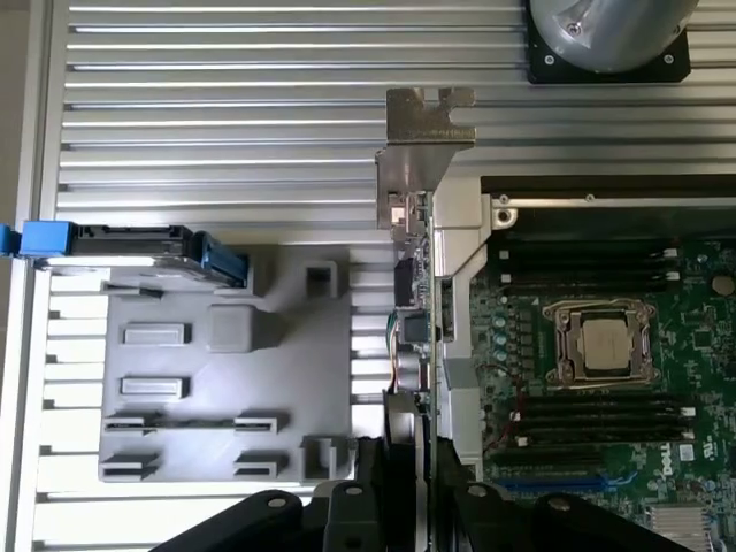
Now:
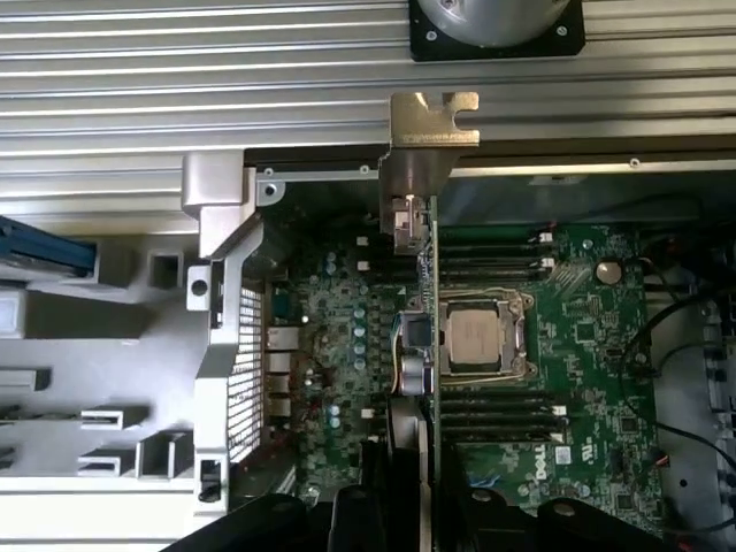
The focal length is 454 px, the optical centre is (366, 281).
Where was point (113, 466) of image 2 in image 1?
[268, 471]
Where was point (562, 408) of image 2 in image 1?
[692, 410]
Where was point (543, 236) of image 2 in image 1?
[668, 251]
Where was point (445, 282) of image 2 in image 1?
[576, 293]
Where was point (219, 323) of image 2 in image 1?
[451, 337]
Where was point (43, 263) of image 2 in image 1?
[218, 276]
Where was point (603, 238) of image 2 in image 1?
[715, 253]
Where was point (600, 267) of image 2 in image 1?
[715, 280]
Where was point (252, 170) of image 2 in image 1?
[487, 197]
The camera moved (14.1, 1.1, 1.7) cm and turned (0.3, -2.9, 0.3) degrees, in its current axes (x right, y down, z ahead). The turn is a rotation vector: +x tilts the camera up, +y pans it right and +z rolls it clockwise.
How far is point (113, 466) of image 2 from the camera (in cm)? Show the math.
Match in image 1: (268, 471)
Lens distortion: small
Corrected for the turn = (268, 471) rotated by (-0.3, 2.9, -0.3) degrees = (293, 472)
Parallax in x = 293 - 113 = 180 px
Pixels from centre = 293 - 366 = -73 px
Depth = (focal length · move right - pixels from centre · move ahead) / parallax = (454 · 14.1 - (-73) · 1.7) / 180 = (6401.4 - (-124.1)) / 180 = 6525.5 / 180 = 36.3 cm
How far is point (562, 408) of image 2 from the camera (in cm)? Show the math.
Match in image 1: (692, 410)
Lens distortion: small
Corrected for the turn = (692, 410) rotated by (-0.3, 2.9, -0.3) degrees = (729, 416)
Parallax in x = 729 - 562 = 167 px
Pixels from centre = 729 - 366 = 363 px
Depth = (focal length · move right - pixels from centre · move ahead) / parallax = (454 · 14.1 - 363 · 1.7) / 167 = (6401.4 - 617.1) / 167 = 5784.3 / 167 = 34.6 cm
